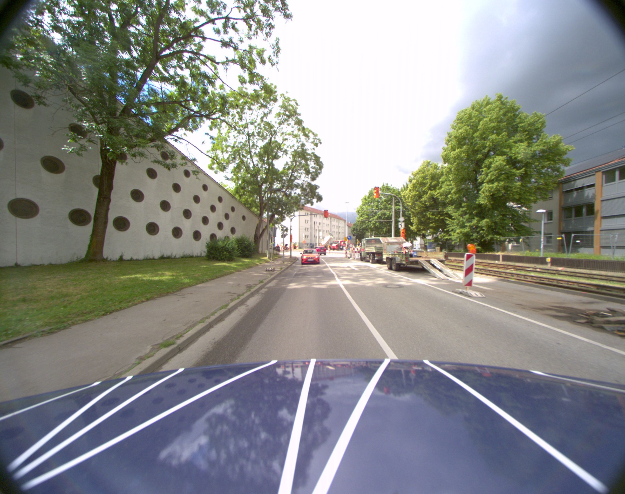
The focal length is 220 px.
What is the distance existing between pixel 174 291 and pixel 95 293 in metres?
2.04

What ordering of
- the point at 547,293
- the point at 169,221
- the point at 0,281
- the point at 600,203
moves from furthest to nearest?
the point at 600,203, the point at 169,221, the point at 0,281, the point at 547,293

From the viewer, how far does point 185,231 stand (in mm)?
19029

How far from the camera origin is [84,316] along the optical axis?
185 inches

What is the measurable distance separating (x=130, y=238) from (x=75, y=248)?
2923 millimetres

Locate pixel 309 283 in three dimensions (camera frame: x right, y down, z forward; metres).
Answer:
(-0.21, 1.58, 10.14)

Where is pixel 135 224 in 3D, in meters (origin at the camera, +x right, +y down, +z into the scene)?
(-12.39, -1.74, 15.23)

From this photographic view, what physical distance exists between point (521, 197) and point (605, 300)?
1002 inches

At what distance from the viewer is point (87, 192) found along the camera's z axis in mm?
12781

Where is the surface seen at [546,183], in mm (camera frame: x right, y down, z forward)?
(22585, -6361, 21305)

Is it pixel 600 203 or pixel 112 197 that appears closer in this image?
pixel 112 197

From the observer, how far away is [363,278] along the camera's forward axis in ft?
36.1

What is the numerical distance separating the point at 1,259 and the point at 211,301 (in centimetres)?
1177

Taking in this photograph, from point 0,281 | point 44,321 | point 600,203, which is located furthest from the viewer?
point 600,203

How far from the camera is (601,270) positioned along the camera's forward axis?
11546 millimetres

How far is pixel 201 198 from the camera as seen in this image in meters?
20.6

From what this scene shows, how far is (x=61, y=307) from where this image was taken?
17.7 feet

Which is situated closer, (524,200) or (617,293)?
(617,293)

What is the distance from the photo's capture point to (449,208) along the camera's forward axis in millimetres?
28259

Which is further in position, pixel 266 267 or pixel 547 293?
pixel 266 267

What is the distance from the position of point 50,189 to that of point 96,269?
5.09 metres

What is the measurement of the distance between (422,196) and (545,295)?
29844 mm

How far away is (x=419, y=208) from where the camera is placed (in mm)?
31586
